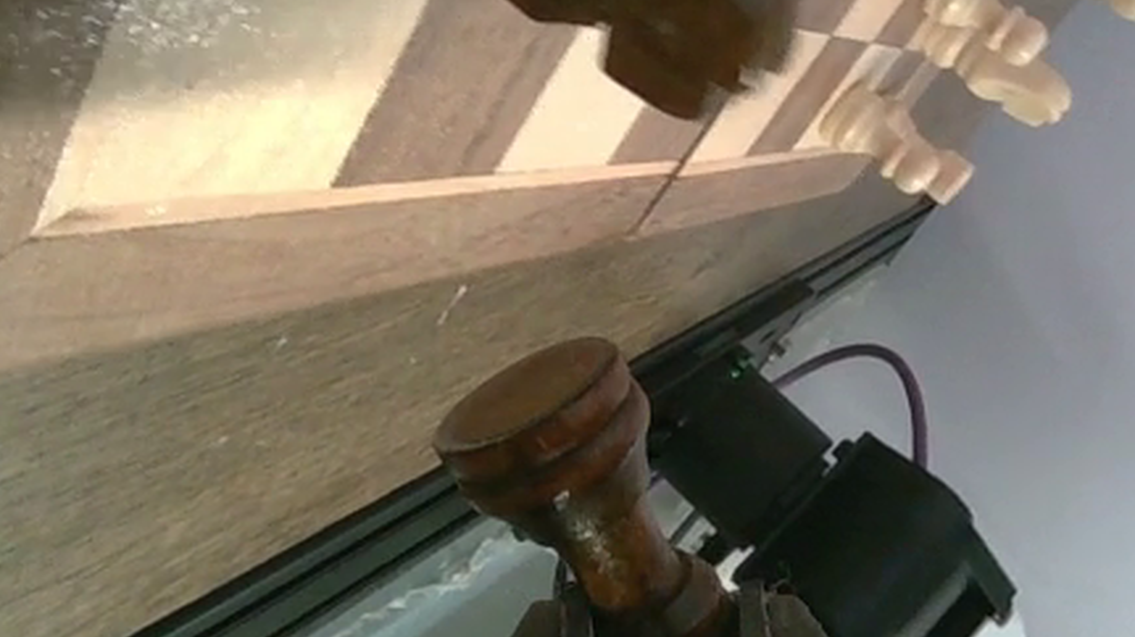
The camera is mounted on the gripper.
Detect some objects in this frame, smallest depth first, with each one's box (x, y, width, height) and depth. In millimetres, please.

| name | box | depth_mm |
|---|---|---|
| light wooden chess piece | [819, 84, 155, 121] | 247 |
| light wooden chess piece | [911, 18, 161, 108] | 252 |

